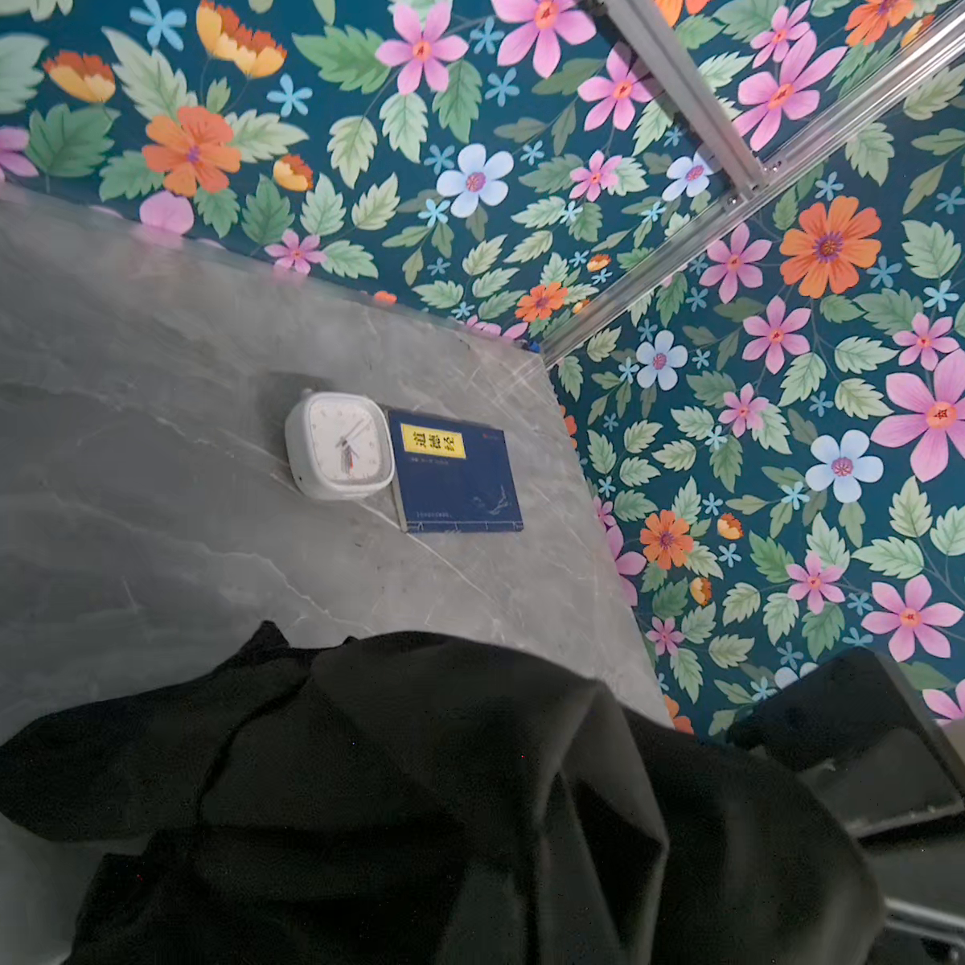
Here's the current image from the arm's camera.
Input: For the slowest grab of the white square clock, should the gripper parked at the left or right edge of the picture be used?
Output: right
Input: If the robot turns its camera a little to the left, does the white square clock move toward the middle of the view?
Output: yes
